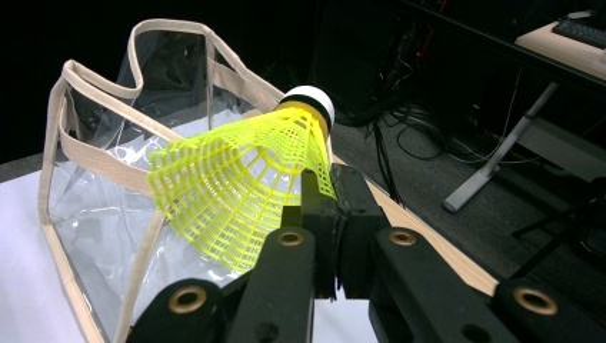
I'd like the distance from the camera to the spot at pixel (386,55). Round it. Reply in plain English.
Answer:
It's roughly 62in from the lens.
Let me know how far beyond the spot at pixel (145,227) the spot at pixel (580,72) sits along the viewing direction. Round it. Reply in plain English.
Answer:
Estimated 14in.
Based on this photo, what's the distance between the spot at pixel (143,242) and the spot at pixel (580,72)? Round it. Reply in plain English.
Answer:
It's about 38in.
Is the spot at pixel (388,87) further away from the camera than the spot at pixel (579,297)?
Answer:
yes
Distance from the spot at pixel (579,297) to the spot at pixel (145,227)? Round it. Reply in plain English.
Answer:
Around 61in.
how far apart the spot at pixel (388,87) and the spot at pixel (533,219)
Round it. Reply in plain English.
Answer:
That's roughly 38in.
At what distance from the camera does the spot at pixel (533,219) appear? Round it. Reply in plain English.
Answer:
It's 56in away.
